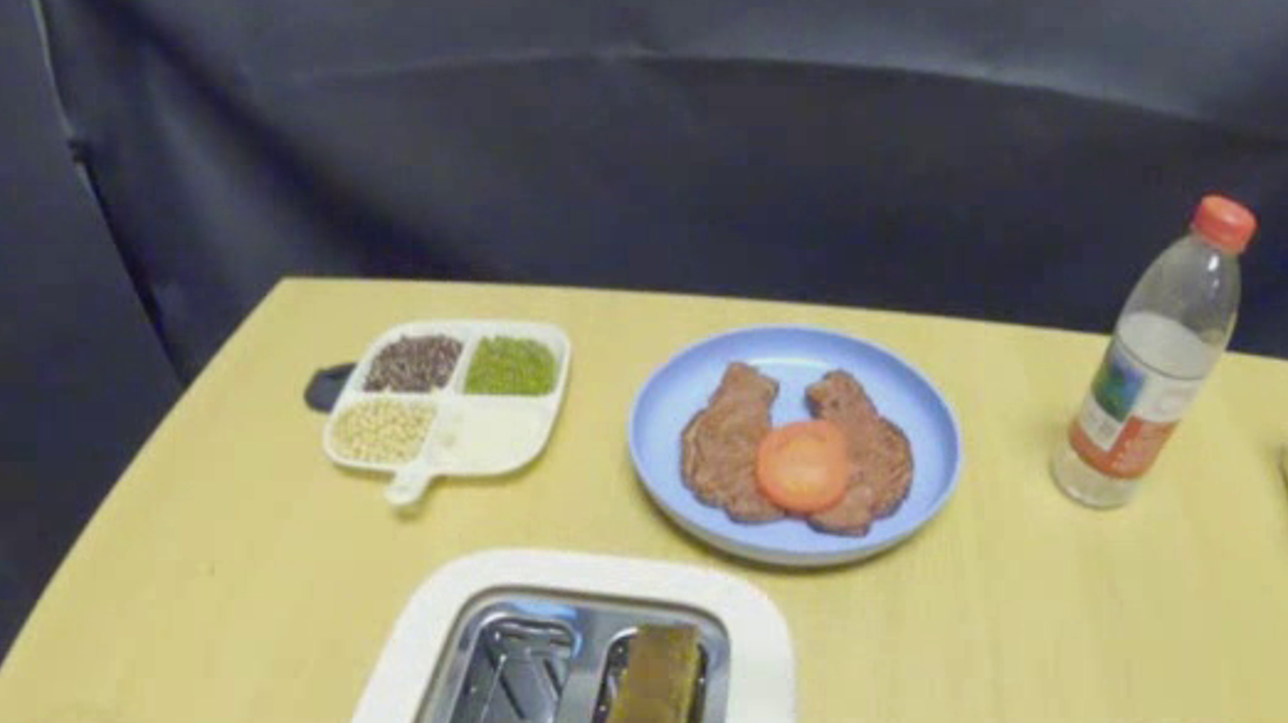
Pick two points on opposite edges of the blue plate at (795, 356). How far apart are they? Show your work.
Real span ≈ 20.8 cm
Edges: (630, 446), (958, 446)
Span in pixels = 958 − 630 = 328 px
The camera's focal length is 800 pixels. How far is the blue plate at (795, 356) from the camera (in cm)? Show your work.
Depth = focal length × real span ÷ span in pixels = 800 × 20.8 ÷ 328 = 50.7 cm
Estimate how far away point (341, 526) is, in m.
0.44
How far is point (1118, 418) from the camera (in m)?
0.42
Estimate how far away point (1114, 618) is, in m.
0.41
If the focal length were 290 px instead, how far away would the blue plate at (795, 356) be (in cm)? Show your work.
Depth = focal length × real span ÷ span in pixels = 290 × 20.8 ÷ 328 = 18.4 cm
